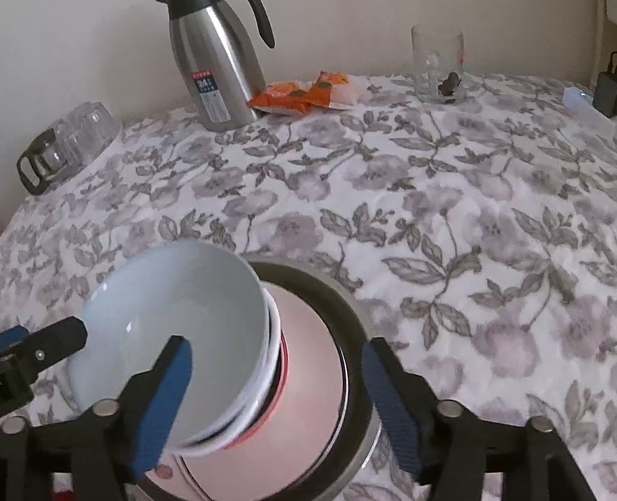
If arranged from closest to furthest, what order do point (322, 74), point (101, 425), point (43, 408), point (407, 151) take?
point (101, 425)
point (43, 408)
point (407, 151)
point (322, 74)

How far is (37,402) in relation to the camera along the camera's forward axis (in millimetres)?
267

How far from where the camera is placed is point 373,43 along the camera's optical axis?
54.3 cm

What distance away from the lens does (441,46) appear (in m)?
0.391

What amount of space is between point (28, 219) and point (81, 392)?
0.651m

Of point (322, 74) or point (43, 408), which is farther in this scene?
point (322, 74)

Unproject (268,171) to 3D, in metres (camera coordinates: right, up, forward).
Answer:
(-0.051, 0.104, 0.432)

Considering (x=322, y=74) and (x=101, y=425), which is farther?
(x=322, y=74)

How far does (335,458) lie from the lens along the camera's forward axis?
184mm

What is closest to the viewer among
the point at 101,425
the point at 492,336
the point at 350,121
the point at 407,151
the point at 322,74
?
the point at 101,425

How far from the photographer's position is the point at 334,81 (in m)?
0.479

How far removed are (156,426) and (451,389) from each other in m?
0.223

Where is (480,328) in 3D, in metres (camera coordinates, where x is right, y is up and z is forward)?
(0.144, -0.064, 0.249)

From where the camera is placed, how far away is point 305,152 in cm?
44.5

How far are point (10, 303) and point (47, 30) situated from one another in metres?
0.652

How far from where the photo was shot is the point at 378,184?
0.376 meters

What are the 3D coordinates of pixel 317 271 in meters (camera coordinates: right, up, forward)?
(0.008, -0.017, 0.281)

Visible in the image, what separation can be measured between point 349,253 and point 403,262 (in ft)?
0.172

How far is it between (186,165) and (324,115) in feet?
0.751

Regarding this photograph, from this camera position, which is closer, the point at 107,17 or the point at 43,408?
the point at 43,408

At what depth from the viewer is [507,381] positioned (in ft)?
0.708

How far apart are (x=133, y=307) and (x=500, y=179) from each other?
38.6 centimetres

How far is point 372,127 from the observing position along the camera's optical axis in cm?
45.1
